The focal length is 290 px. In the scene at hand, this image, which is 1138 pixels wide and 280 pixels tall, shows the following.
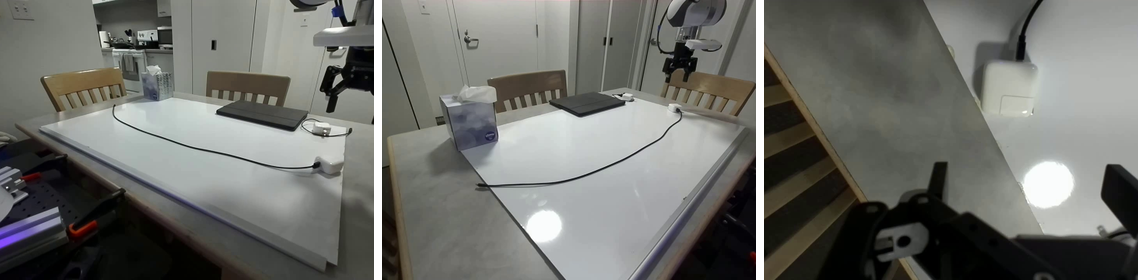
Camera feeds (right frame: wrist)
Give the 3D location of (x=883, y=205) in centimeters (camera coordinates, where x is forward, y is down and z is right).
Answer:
(11.3, 2.5, -2.6)

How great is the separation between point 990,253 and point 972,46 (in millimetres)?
207

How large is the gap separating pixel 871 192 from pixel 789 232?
5.54 inches

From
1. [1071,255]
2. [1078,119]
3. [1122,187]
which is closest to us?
[1071,255]

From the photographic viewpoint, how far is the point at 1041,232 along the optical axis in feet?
1.013

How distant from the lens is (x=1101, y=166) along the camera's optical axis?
273 millimetres

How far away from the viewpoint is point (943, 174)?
5.47 inches

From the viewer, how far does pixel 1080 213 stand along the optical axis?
29.3 cm

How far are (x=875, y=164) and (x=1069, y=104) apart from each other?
0.676 feet

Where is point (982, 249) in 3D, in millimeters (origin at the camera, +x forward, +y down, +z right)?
(81, 31, 9)

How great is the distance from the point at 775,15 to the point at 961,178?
22.9cm

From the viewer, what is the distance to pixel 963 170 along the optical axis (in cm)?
30.2

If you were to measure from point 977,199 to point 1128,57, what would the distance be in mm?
200

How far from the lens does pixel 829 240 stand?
1.365 ft

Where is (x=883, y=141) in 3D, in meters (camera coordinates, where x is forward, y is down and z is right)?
(0.302, 0.002, -0.069)

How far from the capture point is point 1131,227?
12.7cm

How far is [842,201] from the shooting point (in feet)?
1.478

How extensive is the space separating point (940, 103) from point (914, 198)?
0.570 ft

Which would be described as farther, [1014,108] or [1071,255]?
[1014,108]

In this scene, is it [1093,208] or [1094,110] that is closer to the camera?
[1094,110]

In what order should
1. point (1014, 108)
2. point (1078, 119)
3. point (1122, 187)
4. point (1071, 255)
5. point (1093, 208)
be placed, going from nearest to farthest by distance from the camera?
point (1071, 255), point (1122, 187), point (1014, 108), point (1078, 119), point (1093, 208)

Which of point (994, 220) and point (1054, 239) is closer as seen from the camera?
point (1054, 239)

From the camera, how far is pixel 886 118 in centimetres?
29.2
